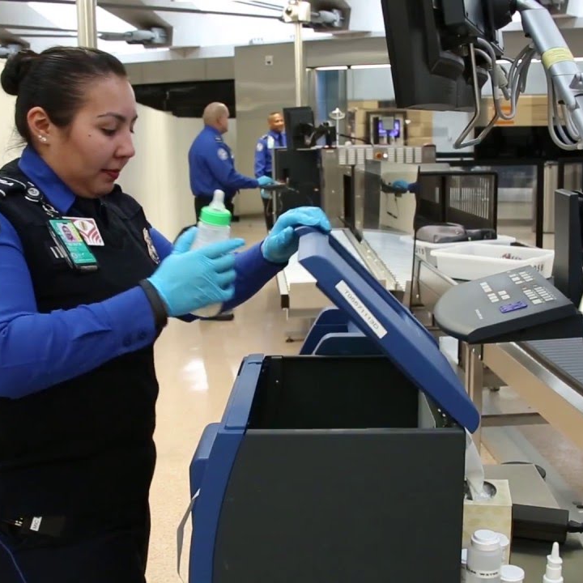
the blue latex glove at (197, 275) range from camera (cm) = 194
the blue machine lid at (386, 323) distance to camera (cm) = 159
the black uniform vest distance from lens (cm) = 212
